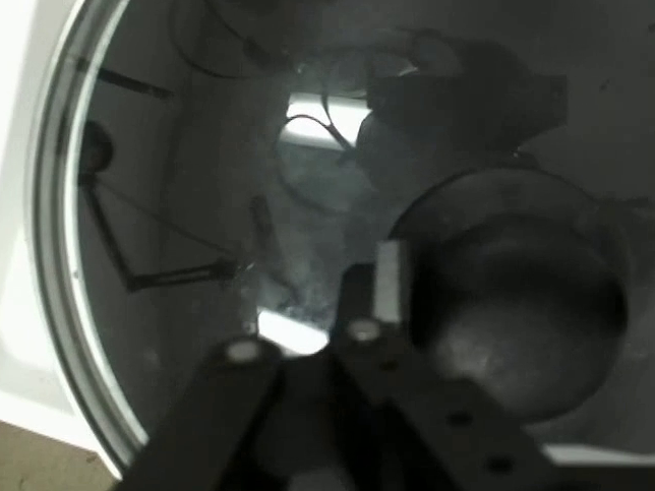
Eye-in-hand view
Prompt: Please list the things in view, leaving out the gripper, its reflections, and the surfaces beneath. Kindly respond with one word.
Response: Lid

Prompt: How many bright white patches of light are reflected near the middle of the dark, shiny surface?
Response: There are two bright white patches of light.

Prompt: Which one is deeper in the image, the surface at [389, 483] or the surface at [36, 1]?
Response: the surface at [36, 1]

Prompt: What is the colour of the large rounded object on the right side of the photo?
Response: Black or dark grey

